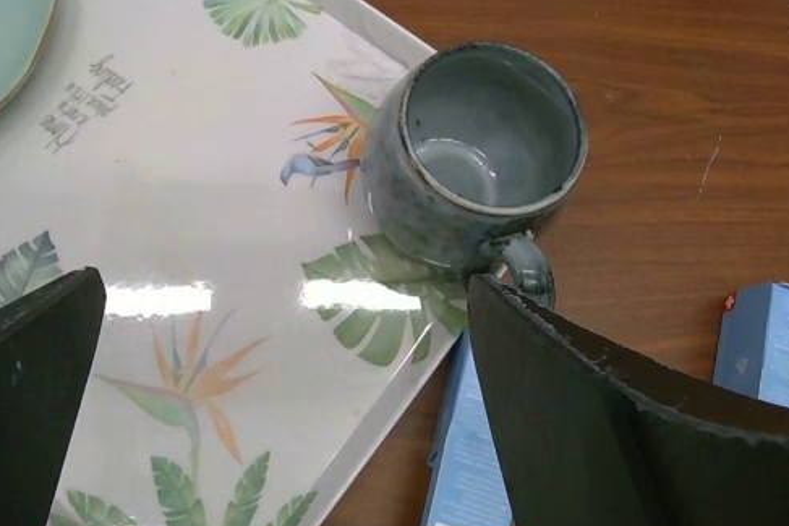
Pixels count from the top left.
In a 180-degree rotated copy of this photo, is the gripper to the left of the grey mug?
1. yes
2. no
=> 2
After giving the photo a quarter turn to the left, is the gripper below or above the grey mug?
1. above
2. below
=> 2
